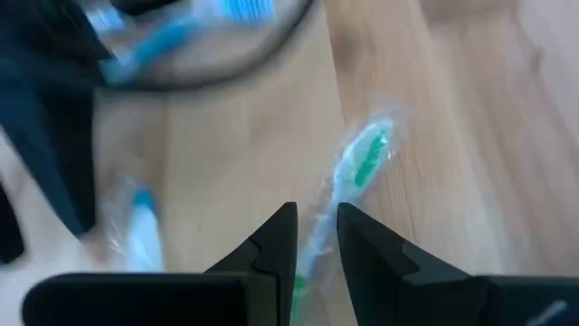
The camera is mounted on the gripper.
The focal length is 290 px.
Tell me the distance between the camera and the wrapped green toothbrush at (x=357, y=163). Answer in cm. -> 12.0
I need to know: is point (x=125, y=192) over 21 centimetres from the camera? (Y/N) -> N
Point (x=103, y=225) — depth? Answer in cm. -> 14.2
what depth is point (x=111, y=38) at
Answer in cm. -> 18.1
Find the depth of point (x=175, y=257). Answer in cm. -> 12.6
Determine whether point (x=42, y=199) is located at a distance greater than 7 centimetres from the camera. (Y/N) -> Y
